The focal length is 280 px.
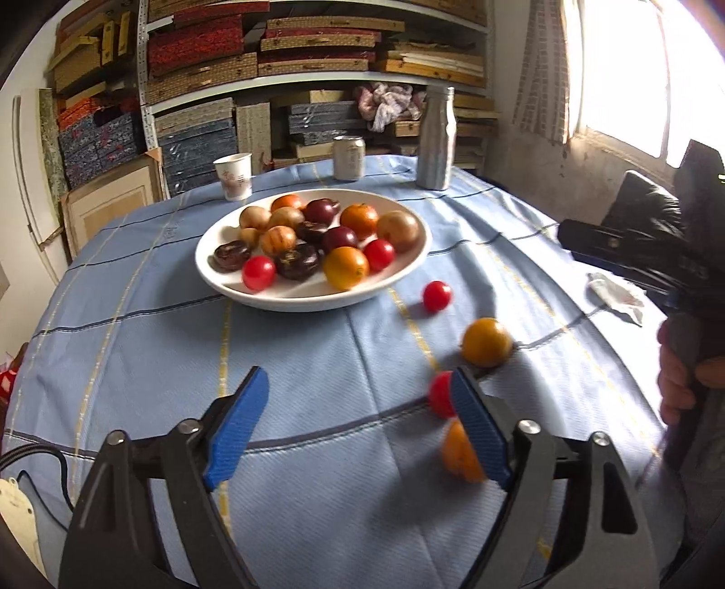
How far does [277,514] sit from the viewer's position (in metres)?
0.117

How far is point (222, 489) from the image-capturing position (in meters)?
0.125

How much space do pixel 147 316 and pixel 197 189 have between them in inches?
16.61

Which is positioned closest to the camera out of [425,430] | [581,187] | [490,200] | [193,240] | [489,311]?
[425,430]

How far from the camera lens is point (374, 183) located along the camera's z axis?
518mm

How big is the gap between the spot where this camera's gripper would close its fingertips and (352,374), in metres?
0.068

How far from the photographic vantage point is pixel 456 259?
310 millimetres

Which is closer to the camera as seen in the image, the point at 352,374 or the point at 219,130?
the point at 352,374

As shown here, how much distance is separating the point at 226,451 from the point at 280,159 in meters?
1.431

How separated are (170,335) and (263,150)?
1271mm

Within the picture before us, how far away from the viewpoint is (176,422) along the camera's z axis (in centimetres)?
15.4

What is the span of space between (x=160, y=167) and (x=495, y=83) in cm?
193.9

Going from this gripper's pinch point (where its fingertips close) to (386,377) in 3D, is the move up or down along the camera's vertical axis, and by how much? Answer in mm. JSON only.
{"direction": "down", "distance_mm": 21}

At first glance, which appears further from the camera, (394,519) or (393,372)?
(393,372)

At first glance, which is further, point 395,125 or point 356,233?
point 395,125

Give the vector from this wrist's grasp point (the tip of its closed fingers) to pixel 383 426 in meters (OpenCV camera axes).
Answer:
(0.016, 0.047, 0.034)

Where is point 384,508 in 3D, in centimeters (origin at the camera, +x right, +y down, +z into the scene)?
(1.4, 11.6, 12.1)

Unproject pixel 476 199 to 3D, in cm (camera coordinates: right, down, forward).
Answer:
(22.1, -18.6, 46.8)

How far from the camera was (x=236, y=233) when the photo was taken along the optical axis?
0.329 m

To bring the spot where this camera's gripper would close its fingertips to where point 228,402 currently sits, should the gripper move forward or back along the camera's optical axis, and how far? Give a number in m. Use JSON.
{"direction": "back", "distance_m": 0.043}

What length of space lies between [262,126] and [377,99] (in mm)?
579

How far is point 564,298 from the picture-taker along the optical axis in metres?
0.248

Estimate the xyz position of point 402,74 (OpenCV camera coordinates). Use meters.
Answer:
(0.228, -1.163, 1.088)

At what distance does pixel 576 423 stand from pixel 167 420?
0.996 ft

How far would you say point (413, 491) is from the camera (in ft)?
0.421

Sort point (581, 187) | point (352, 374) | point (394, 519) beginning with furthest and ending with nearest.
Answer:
point (581, 187)
point (352, 374)
point (394, 519)

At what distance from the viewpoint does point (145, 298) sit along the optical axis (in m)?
0.255
